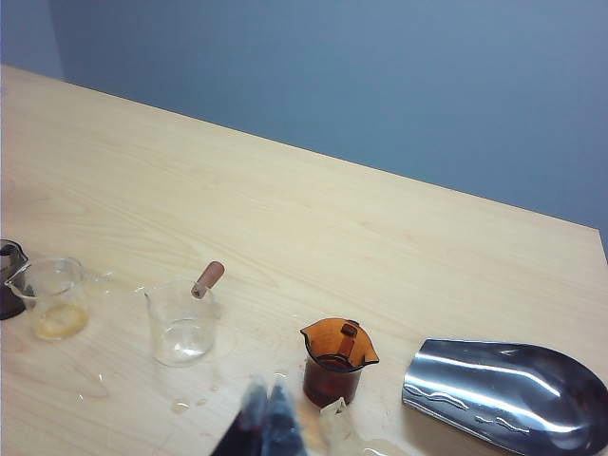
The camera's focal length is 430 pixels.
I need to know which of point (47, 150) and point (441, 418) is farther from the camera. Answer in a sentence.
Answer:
It's point (47, 150).
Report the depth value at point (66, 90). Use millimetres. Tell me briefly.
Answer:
About 971 mm.
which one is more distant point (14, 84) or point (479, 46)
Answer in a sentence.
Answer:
Point (14, 84) sits farther back.
